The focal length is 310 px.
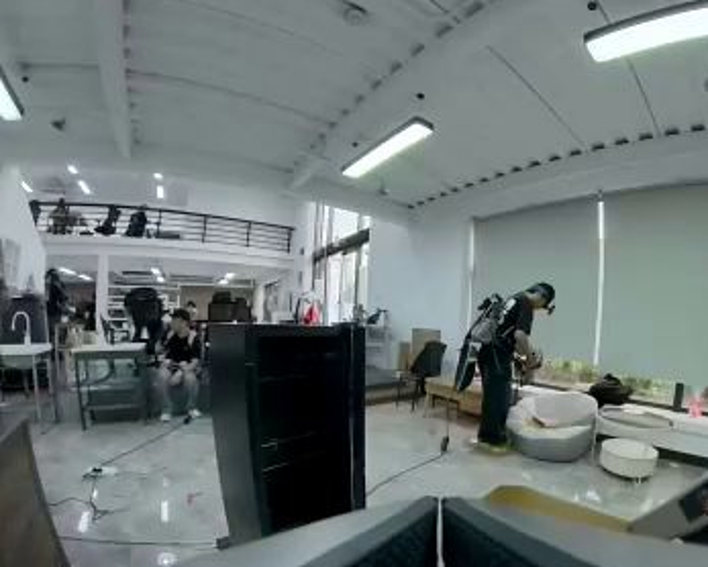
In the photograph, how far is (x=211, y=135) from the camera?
319.1 centimetres

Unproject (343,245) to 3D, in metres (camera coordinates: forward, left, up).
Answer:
(7.041, 0.233, 0.838)

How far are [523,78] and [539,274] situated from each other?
82.81 inches

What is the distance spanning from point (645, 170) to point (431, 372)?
324.4cm

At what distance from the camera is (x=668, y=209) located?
2.008 meters

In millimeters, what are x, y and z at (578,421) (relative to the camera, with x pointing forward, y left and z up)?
(1951, -1856, -1109)

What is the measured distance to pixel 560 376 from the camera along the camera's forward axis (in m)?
3.005

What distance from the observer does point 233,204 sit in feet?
28.093

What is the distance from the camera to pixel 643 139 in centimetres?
204.3

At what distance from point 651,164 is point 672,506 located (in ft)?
11.330

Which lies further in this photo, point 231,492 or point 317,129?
point 317,129

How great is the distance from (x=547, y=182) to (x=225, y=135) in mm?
3437

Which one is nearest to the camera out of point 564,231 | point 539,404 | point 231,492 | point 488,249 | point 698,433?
point 231,492

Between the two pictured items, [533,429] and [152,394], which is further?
[152,394]

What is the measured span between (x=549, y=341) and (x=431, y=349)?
1452 mm

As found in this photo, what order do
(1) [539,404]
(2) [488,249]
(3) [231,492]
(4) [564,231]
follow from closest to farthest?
(3) [231,492] < (1) [539,404] < (4) [564,231] < (2) [488,249]

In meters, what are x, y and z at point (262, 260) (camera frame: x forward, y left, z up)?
(8.861, 2.548, 0.682)

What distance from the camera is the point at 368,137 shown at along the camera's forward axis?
3144 millimetres

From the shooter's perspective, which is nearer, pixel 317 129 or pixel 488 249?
pixel 317 129

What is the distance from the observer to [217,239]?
847.6cm

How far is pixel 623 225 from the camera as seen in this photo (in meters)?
2.387

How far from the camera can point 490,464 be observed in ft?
6.322

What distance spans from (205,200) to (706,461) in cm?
1048.7
